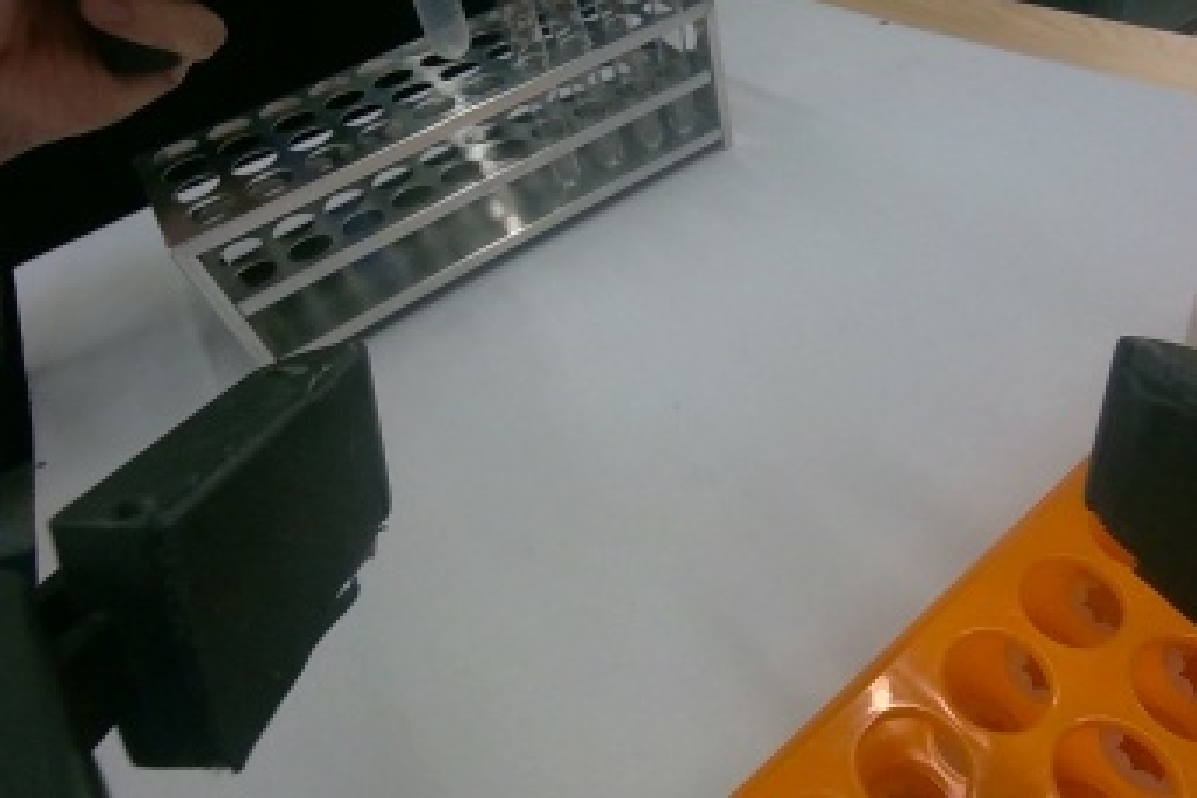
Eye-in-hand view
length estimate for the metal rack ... 24.1 cm
